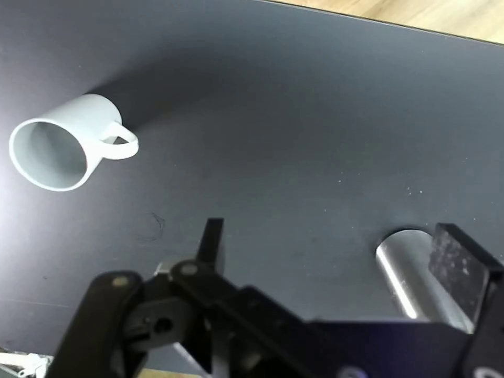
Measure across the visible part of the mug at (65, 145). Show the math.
Actual span ≈ 14.2 cm
Endpoints: (19, 172), (120, 114)
Apparent span = √((120 - 19)² + (172 - 114)²) = 116 px
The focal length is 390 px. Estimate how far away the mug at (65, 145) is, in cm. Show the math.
Distance from the camera = focal length · actual span / apparent span = 390 · 14.2 / 116 = 47.7 cm
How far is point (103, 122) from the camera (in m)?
0.463
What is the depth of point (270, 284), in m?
0.660
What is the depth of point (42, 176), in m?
0.436
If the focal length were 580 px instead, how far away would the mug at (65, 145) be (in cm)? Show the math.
Distance from the camera = focal length · actual span / apparent span = 580 · 14.2 / 116 = 71.0 cm
